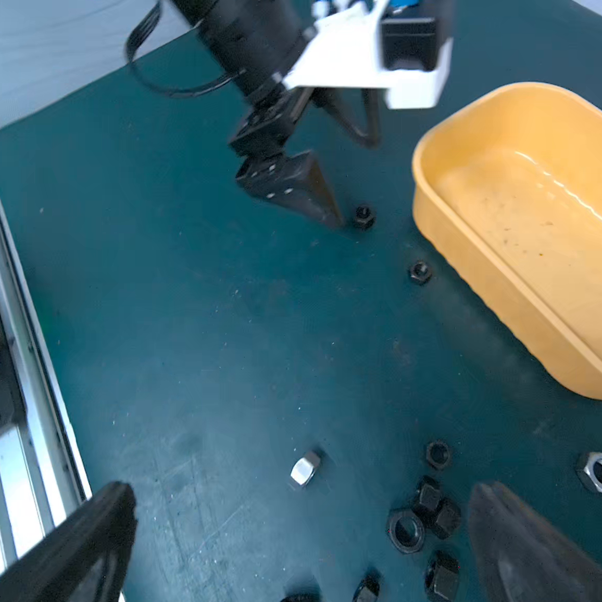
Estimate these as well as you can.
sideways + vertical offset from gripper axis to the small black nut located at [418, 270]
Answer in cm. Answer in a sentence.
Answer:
You'd move 11.3cm to the right and 3.0cm down.
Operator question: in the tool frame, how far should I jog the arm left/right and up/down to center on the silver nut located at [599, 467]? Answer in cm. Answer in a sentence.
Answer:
Move the gripper 21.5cm to the right and 11.9cm down.
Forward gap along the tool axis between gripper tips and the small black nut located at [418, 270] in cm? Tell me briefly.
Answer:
About 24.3cm, forward only.
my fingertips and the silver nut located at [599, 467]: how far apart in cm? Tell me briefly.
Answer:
27.0cm.
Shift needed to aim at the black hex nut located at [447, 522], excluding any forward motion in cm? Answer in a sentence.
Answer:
Jog 10.0cm to the right and 13.7cm down.
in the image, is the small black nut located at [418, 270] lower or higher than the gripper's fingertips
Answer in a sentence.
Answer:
In the image, the small black nut located at [418, 270] appears higher than the gripper's fingertips.
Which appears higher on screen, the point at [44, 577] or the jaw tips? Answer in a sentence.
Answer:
The jaw tips are higher in the image.
